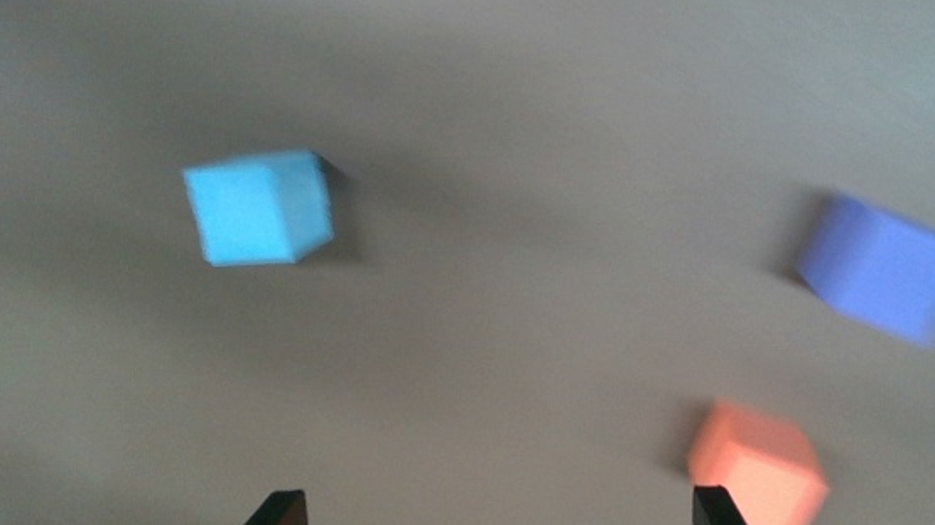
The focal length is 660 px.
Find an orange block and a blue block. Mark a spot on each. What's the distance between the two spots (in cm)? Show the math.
Orange block: pixel (751, 453), depth ≈ 41.5 cm
Blue block: pixel (260, 208), depth ≈ 39.6 cm
Offset in the image plane ≈ 34.1 cm
Depth offset = 41.5 − 39.6 = 1.9 cm
Total distance = √(offset in the image plane² + depth offset²) = √(34.1² + 1.9²) = 34.2 cm
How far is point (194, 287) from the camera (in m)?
0.49
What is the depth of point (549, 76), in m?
0.41
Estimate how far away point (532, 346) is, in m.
0.47
